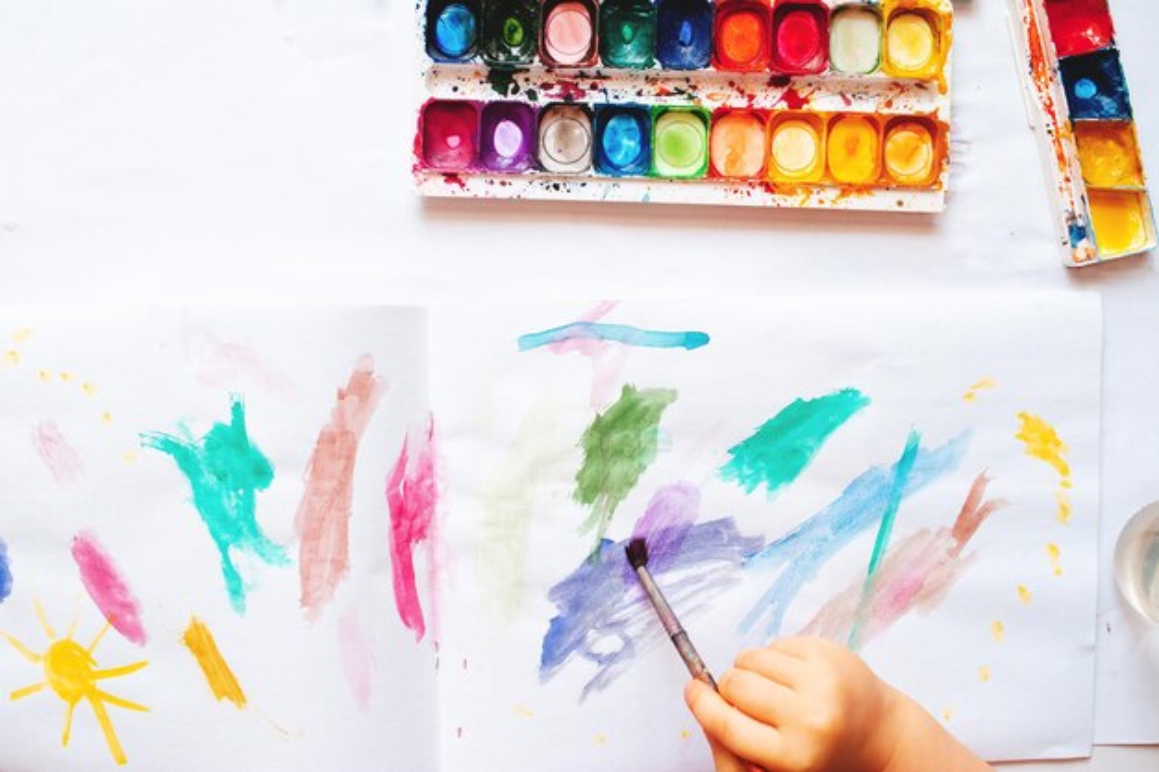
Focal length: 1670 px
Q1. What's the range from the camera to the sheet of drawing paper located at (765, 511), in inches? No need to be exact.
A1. 23 inches

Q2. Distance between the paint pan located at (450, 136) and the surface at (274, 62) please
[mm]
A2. 64 millimeters

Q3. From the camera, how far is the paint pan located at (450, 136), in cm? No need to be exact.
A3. 56 centimeters

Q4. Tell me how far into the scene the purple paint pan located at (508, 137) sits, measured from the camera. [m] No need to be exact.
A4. 0.56 meters

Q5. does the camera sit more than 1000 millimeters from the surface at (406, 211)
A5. no

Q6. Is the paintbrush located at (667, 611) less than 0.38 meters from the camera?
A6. no

